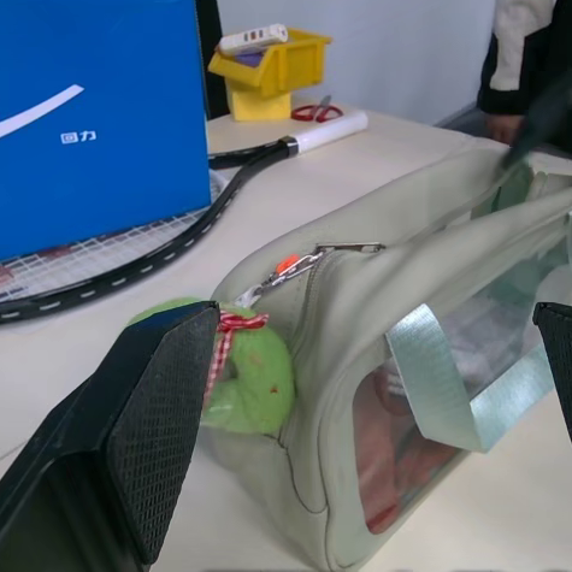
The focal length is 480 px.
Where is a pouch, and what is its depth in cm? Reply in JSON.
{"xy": [401, 310], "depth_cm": 17.5}
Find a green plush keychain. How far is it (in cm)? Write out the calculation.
Location: (248, 400)
Opposite edges: (244, 432), (263, 316)
Size in the image = √((263 − 244)² + (432 − 316)²) = 118 px
Real size ≈ 4.8 cm
Distance = focal length × real size / size in the image = 480 × 4.8 / 118 = 19.5 cm
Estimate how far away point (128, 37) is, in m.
0.40
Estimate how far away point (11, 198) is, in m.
0.40
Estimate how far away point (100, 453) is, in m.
0.06
